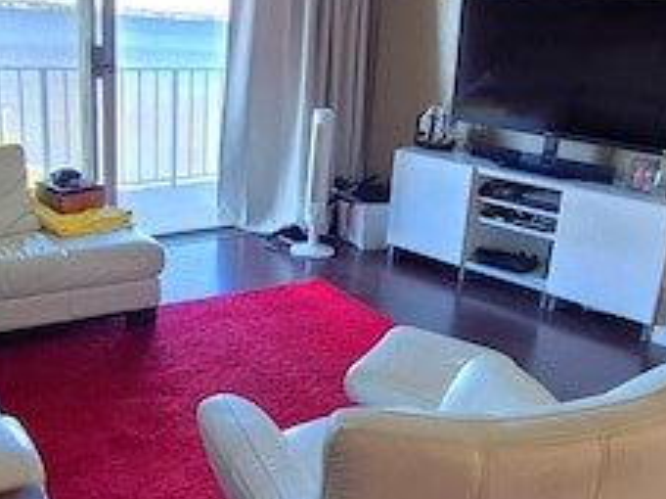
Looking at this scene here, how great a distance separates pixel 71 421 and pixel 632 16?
3.01 meters

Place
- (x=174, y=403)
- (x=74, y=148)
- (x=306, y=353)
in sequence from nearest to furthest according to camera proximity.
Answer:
(x=174, y=403), (x=306, y=353), (x=74, y=148)

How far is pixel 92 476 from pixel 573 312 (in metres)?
2.64

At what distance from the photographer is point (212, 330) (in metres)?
3.26

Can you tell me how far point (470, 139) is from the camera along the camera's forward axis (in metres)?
4.59

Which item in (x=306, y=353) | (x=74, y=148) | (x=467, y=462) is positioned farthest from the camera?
(x=74, y=148)

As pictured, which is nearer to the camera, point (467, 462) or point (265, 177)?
point (467, 462)

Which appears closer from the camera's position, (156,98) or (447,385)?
(447,385)

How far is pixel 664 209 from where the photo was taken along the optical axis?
11.3 ft

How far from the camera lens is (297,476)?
1420 mm

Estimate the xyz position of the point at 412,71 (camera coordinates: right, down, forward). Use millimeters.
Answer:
(497, -1132, 4890)

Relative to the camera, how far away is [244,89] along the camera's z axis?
448 cm

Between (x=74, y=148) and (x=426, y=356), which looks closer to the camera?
(x=426, y=356)

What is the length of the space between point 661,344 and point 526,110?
1.35 meters

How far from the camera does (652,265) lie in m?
3.52

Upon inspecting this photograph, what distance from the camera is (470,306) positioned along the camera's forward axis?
12.8 ft

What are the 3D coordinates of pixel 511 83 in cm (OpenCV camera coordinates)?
(93, -86, 401)

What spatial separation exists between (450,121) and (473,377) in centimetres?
286

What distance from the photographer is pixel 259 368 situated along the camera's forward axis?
295cm

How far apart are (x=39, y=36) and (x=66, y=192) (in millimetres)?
1079

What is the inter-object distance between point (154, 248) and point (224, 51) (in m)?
1.83

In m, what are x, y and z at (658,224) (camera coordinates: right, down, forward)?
(1.47, -0.11, 3.48)

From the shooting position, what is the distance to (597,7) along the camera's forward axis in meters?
3.67
